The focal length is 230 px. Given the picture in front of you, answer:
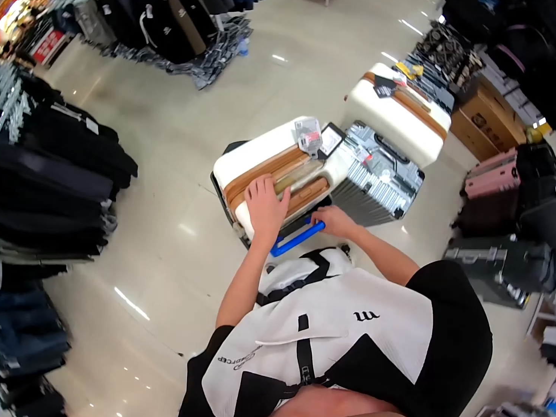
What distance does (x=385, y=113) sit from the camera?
2.888 feet

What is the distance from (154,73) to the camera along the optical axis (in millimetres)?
1802

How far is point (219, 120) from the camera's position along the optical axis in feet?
5.934

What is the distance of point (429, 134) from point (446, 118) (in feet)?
0.623

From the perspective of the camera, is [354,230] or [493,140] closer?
[354,230]

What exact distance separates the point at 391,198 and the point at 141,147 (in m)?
1.938

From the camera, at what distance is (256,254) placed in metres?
0.501

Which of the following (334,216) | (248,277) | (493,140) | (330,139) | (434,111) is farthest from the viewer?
(493,140)

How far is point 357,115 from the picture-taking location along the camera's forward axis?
3.218 ft

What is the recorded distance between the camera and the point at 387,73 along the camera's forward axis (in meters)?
0.881

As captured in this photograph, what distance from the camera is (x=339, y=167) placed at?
0.653 metres

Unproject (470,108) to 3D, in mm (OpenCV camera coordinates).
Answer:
(1704, -904, 1372)

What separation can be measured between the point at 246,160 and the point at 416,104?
852 mm

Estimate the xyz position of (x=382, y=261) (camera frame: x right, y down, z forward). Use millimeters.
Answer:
(225, 115, 455)

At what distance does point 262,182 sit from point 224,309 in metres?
0.306

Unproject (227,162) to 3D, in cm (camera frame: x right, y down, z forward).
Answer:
(-14.2, -12.8, 63.2)

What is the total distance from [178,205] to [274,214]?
53.27 inches

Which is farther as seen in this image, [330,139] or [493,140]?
[493,140]

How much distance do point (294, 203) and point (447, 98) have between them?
129.1 centimetres

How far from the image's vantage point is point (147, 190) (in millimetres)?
1738

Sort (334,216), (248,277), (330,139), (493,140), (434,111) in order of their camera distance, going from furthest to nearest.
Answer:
(493,140) → (434,111) → (334,216) → (330,139) → (248,277)

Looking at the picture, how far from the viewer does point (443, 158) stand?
1.821 metres
